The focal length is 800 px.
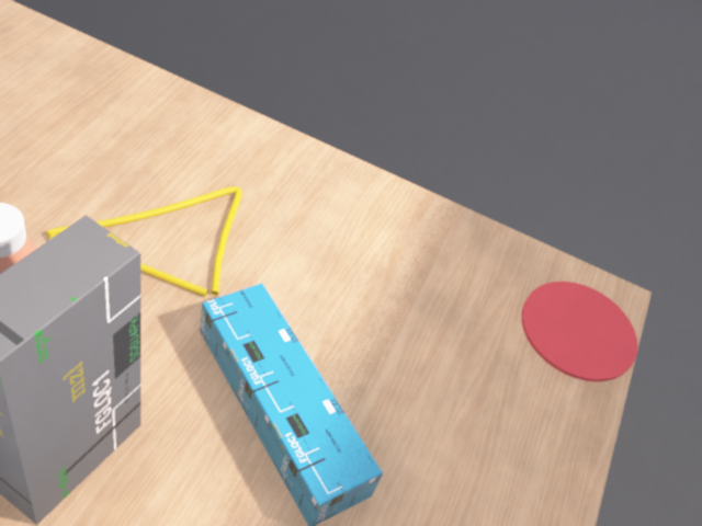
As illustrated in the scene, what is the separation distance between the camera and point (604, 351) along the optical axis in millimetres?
652

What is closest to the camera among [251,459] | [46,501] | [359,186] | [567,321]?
[46,501]

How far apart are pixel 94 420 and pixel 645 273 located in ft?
4.67

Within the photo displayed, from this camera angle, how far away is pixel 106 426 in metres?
0.49

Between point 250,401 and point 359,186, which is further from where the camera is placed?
point 359,186

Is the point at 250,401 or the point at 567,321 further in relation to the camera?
the point at 567,321

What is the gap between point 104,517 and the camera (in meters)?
0.49

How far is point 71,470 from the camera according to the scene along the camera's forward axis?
480 mm

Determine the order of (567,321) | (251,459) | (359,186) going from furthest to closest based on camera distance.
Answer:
(359,186) > (567,321) > (251,459)

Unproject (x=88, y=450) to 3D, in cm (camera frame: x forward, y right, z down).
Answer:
(48.4, -15.8, 11.3)

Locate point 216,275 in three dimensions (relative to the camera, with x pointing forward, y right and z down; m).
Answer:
(0.622, -0.104, 0.010)

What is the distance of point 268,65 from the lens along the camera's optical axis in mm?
1879

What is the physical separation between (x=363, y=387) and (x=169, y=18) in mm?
1560

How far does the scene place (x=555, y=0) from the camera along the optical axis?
2.35 m

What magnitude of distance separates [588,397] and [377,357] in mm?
168

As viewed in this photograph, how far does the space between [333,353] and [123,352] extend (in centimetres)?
19.2

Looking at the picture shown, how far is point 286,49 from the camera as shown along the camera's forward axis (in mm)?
1932

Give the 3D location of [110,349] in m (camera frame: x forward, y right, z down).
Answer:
(0.434, -0.130, 0.047)

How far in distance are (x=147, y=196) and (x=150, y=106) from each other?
0.12m

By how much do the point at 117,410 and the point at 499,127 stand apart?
1.55m

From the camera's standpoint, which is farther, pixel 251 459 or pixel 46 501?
pixel 251 459

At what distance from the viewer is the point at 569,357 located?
64.0 centimetres

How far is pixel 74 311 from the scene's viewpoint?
0.38 metres
